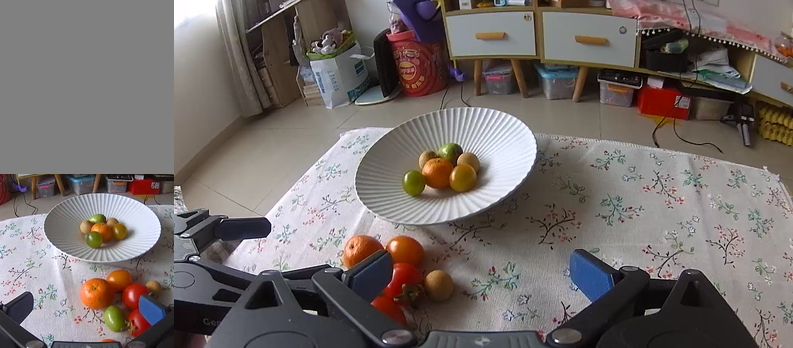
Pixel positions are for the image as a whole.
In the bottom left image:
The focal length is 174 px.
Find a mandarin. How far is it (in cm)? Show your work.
Pixel: (96, 293)
Opposite edges: (79, 289), (113, 297)
Size in the image = sqrt((113 - 79)^2 + (297 - 289)^2) = 35 px
True size ≈ 4.3 cm
Distance from the camera = focal length * true size / size in the image = 174 * 4.3 / 35 = 21.4 cm
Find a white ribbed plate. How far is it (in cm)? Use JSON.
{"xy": [68, 216], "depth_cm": 33.7}
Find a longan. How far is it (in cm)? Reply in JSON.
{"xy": [153, 285], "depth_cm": 21.8}
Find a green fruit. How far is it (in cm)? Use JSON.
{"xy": [114, 318], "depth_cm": 19.0}
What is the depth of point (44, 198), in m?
1.17
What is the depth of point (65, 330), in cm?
20.3
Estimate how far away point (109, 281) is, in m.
0.23
